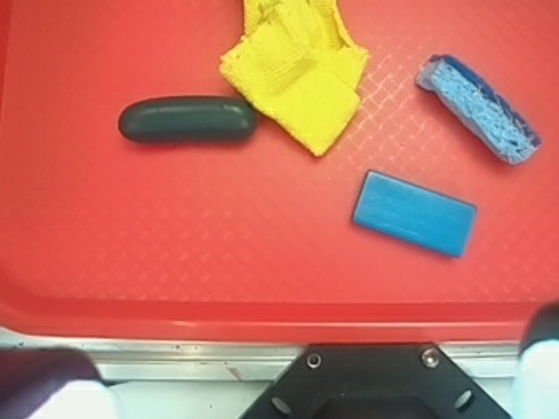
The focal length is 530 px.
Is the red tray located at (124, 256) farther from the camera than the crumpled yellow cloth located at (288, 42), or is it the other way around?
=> the red tray
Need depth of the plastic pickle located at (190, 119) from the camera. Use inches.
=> 11.0 in
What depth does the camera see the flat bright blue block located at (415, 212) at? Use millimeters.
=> 277 mm
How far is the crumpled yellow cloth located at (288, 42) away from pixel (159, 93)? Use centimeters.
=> 8.6 cm
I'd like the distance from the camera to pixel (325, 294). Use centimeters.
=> 29.0 cm
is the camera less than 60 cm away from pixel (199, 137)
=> yes
